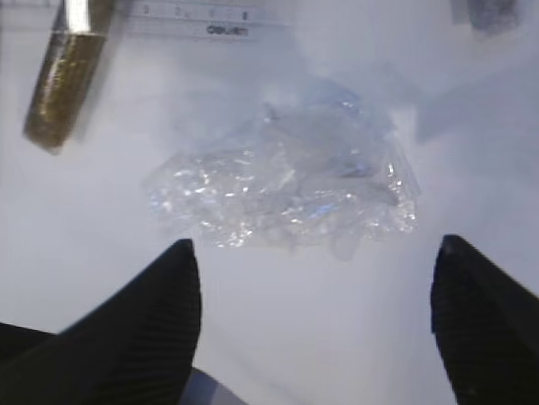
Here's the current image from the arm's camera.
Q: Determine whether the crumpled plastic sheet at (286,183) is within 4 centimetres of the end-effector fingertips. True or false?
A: false
